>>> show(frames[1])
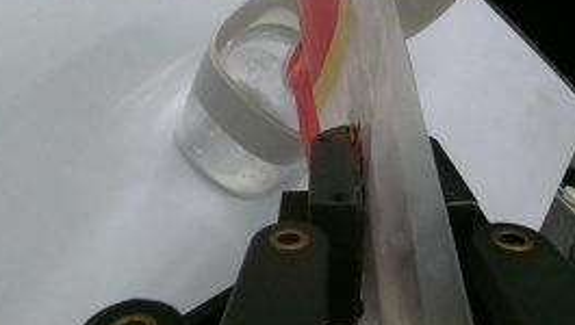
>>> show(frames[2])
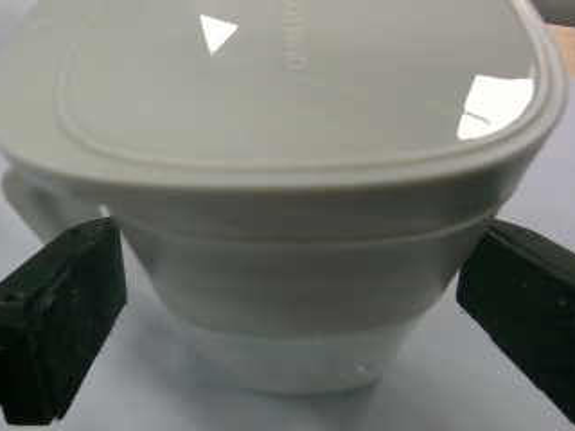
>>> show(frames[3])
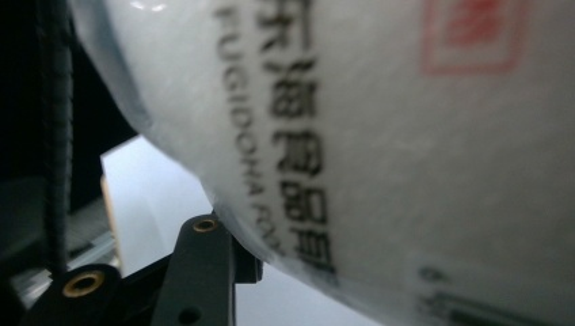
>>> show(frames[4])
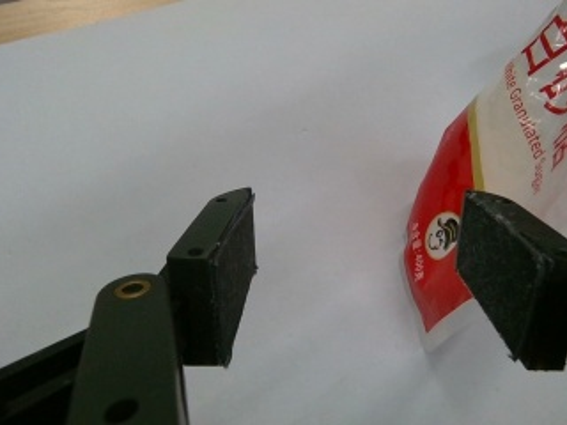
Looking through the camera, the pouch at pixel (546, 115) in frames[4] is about 13 cm away.
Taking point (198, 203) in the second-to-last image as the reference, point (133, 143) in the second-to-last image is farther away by 9 cm.
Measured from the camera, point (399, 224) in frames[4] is 22 cm away.
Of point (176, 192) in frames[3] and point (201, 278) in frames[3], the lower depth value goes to point (201, 278) in frames[3].
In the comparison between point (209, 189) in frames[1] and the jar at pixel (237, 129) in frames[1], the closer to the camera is the jar at pixel (237, 129) in frames[1].
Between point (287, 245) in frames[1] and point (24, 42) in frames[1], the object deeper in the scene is point (24, 42) in frames[1].
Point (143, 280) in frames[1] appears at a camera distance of 26 cm.
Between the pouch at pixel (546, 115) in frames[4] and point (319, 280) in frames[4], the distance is 12 cm.
